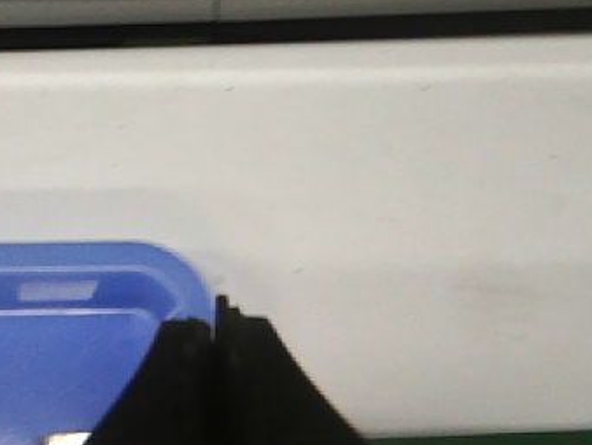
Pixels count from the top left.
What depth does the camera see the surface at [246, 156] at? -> 41.0 cm
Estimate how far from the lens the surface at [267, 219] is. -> 40.1 cm
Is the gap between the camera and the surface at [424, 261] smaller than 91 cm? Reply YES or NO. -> YES
